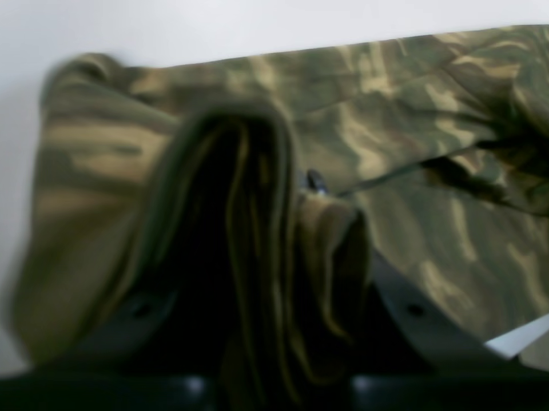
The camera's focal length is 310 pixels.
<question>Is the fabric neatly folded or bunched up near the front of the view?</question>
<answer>Bunched up.</answer>
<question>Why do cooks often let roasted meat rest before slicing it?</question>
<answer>Resting helps the meat keep more of its juices when it is cut.</answer>
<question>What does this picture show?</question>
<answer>A close-up of rumpled camouflage-patterned fabric on a pale surface, with dark, blurry shapes along the bottom edge.</answer>
<question>What's the distance to the point seen at <425, 171> from the camera position?</question>
<answer>8.9 in</answer>
<question>please estimate depth for the point at <429, 127></question>
<answer>8.8 in</answer>
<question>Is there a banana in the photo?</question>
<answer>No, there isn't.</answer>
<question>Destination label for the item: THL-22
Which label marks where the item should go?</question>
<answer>The item should go to THL-22.</answer>
<question>Let me know the depth of the point at <438, 154>.</question>
<answer>8.6 in</answer>
